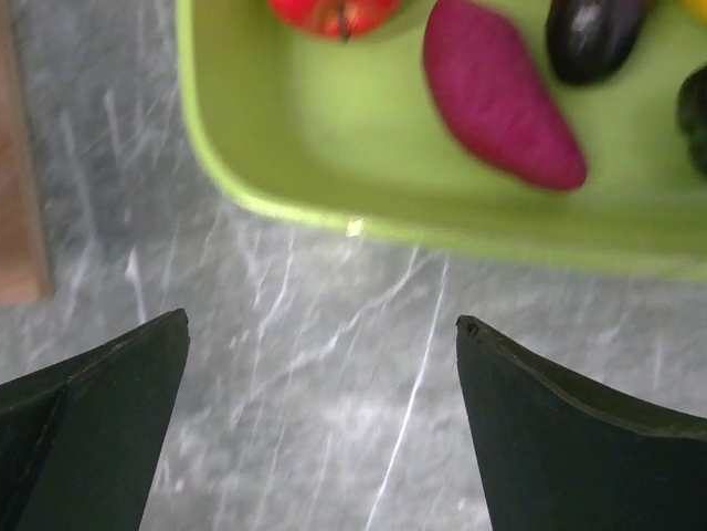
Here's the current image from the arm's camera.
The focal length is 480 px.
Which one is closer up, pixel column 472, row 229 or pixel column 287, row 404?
pixel column 472, row 229

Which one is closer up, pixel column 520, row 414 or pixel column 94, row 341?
pixel column 520, row 414

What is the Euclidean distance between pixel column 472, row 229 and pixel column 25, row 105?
33.4 centimeters

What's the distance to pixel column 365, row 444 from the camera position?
31.2 centimeters

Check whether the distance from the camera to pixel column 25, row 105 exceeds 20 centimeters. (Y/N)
Y

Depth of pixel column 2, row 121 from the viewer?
33.5 centimeters

